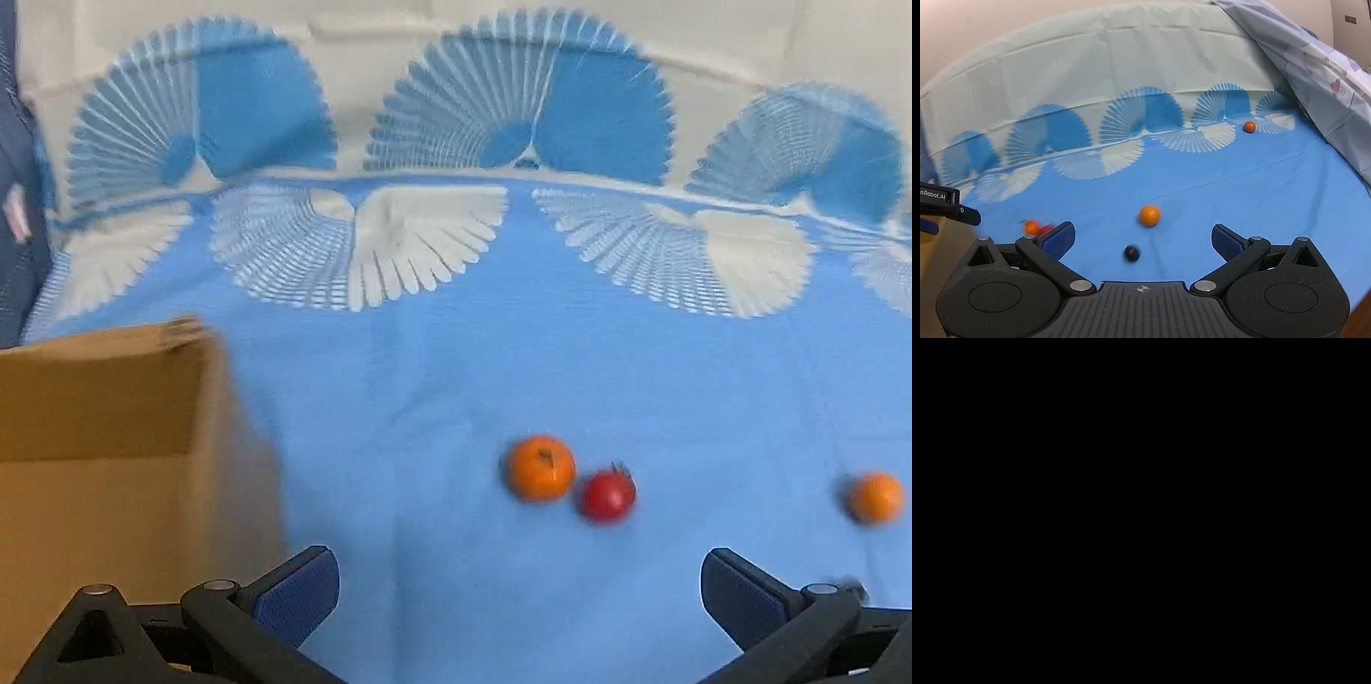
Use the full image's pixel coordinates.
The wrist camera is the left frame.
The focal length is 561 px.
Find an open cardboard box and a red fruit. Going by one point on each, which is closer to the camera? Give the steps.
Open cardboard box: pixel (89, 457), depth: about 26.1 cm
Red fruit: pixel (606, 493), depth: about 30.8 cm
Depths: 26.1 < 30.8
Closer to the camera: open cardboard box
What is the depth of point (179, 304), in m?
0.373
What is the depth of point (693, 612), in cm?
29.4
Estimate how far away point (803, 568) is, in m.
0.313
